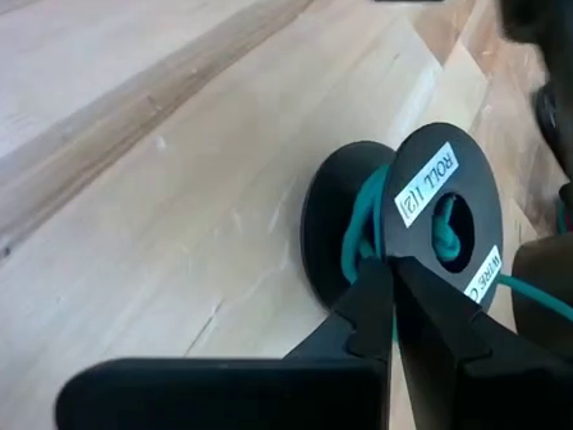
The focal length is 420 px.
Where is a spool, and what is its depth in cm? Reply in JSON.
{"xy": [438, 160], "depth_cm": 12.6}
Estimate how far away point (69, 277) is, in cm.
8.9
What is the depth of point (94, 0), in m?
0.112
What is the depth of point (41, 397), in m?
0.080
